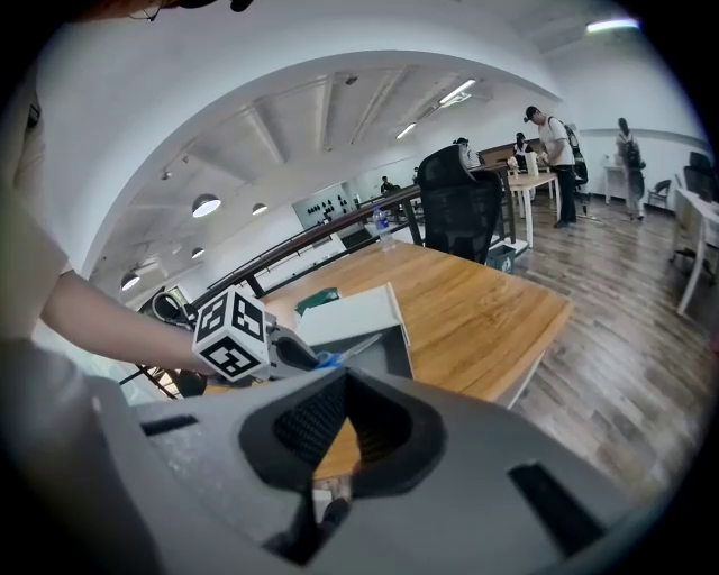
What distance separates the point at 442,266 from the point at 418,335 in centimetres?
30.7

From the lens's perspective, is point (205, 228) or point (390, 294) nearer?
point (390, 294)

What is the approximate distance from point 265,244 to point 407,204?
585.8 cm

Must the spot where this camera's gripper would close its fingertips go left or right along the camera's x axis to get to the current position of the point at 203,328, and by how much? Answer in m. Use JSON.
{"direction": "left", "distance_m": 0.160}

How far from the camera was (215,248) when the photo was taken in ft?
17.135

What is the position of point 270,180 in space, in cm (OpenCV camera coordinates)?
(-273.1, -353.3, 480.5)

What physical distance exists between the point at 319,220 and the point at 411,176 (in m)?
3.942

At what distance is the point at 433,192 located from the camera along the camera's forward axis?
77.0cm

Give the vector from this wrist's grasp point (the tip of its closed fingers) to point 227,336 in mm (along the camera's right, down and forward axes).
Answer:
(-117, -3, 37)

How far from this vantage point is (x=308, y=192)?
5315 mm

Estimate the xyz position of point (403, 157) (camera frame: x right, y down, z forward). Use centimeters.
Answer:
(193.5, -482.8, 535.1)

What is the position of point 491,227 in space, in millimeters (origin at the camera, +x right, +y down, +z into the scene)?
(533, -226, 526)

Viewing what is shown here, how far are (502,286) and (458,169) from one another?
0.495 m

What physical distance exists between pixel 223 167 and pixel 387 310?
537.5 cm

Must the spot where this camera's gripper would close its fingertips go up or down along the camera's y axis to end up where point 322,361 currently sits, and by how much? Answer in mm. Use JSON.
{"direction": "down", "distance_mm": 82}

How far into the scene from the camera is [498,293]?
1.092 feet

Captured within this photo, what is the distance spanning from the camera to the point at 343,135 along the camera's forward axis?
173.02 inches

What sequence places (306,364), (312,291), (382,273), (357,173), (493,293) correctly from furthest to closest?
(357,173), (312,291), (382,273), (493,293), (306,364)

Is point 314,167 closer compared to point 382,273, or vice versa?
point 382,273

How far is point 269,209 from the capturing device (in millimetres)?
5204

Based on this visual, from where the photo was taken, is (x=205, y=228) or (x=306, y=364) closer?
(x=306, y=364)

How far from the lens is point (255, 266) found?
1108 millimetres

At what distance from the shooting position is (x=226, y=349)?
0.490ft

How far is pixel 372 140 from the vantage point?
4.906m

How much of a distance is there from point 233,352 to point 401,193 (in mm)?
1321

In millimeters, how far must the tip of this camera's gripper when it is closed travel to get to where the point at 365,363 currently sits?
246

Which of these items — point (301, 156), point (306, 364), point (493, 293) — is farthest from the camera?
point (301, 156)
